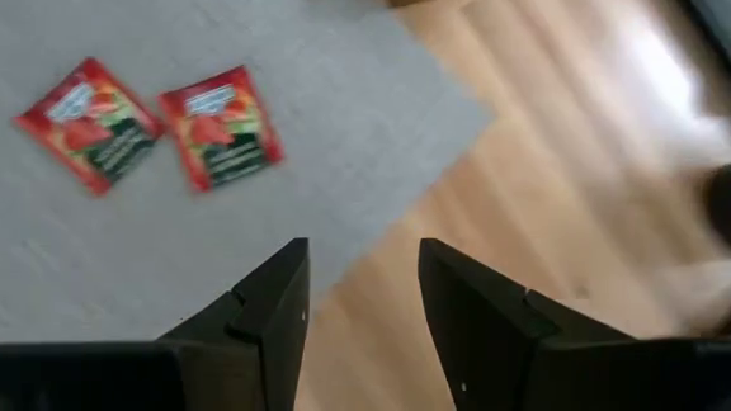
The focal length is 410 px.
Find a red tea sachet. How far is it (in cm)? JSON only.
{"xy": [89, 121], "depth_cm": 27.9}
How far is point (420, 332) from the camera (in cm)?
29.2
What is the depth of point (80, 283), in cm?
26.6
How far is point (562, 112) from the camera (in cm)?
33.3
